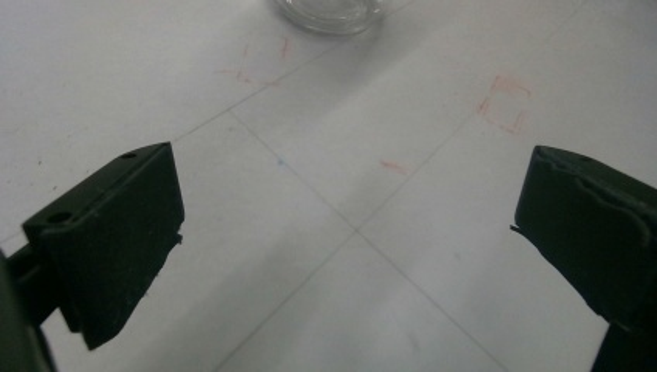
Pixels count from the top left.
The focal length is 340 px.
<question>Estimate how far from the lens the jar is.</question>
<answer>Roughly 8.9 inches.</answer>
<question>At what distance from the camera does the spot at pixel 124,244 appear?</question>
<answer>Roughly 2.6 inches.</answer>
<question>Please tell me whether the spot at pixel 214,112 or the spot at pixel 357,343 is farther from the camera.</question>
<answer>The spot at pixel 214,112.</answer>
